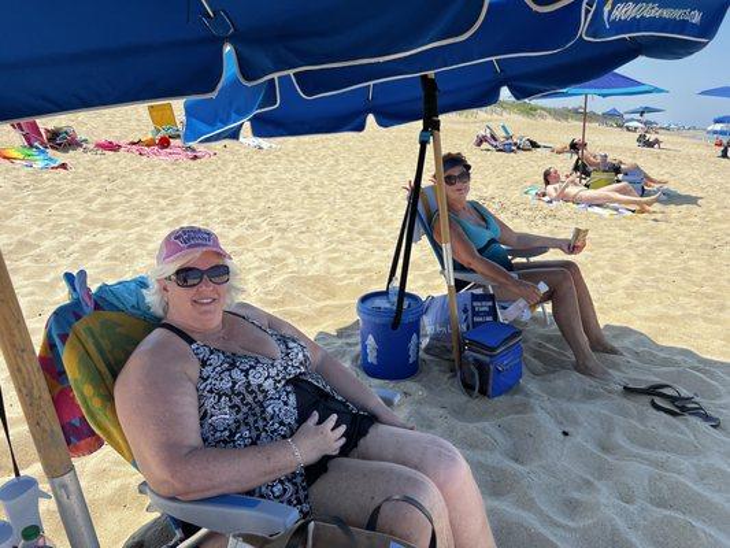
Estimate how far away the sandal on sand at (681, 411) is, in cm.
302.3
